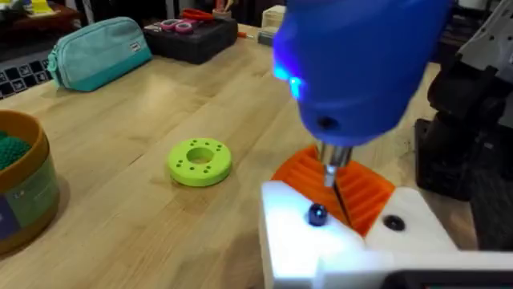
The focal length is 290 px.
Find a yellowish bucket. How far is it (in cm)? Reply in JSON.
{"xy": [23, 193], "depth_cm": 27.8}
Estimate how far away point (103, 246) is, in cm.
31.2
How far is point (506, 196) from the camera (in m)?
1.431
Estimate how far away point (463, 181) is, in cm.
41.6
